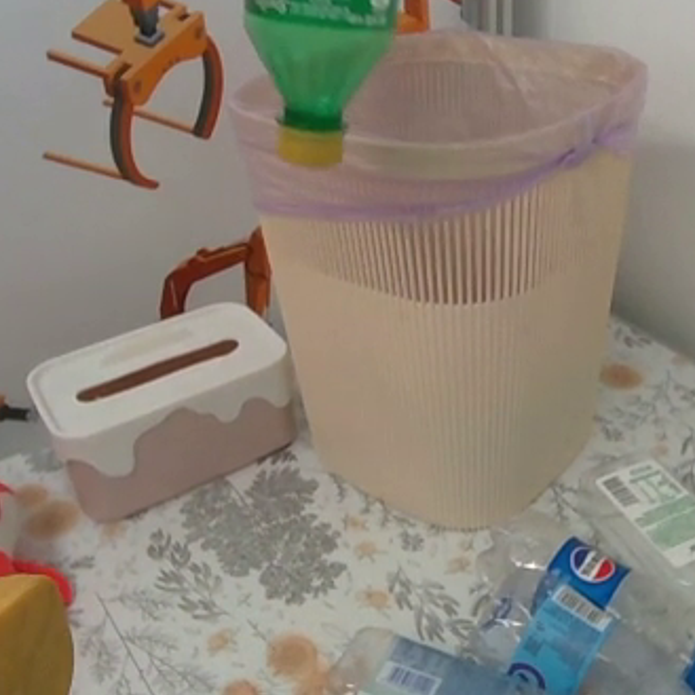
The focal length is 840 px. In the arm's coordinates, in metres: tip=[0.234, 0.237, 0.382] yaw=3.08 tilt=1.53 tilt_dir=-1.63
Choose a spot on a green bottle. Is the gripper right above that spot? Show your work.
Green bottle: pixel (326, 3)
Where the gripper would land: below the picture
Offset right in the picture ≈ -0.041 m
Offset up in the picture ≈ 0.280 m
Picture right, in the arm's axes = (cos(yaw), sin(yaw)) = (cos(3.08), sin(3.08)) = (-0.998, 0.062)
Picture up, in the arm's axes = (-sin(yaw), cos(yaw)) = (-0.062, -0.998)
Move = offset right · picture right + offset up · picture up = -0.041 · (-0.998, 0.062) + 0.280 · (-0.062, -0.998) = (0.024, -0.282) m
Goal = tip + move = (0.234, 0.237) + (0.024, -0.282) = (0.258, -0.045) m
Length of the move = √(0.024² + (-0.282)²) = 0.283 m
Lined up (within 0.02 m)? 0.283 ≥ 0.02, so no
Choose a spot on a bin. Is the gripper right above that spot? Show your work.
Bin: pixel (459, 339)
Where the gripper would land: below the picture
Offset right in the picture ≈ 0.012 m
Offset up in the picture ≈ 0.381 m
Picture right, in the arm's axes = (cos(yaw), sin(yaw)) = (cos(3.08), sin(3.08)) = (-0.998, 0.062)
Picture up, in the arm's axes = (-sin(yaw), cos(yaw)) = (-0.062, -0.998)
Move = offset right · picture right + offset up · picture up = 0.012 · (-0.998, 0.062) + 0.381 · (-0.062, -0.998) = (-0.036, -0.379) m
Goal = tip + move = (0.234, 0.237) + (-0.036, -0.379) = (0.198, -0.142) m
Length of the move = √((-0.036)² + (-0.379)²) = 0.381 m
Lined up (within 0.02 m)? 0.381 ≥ 0.02, so no
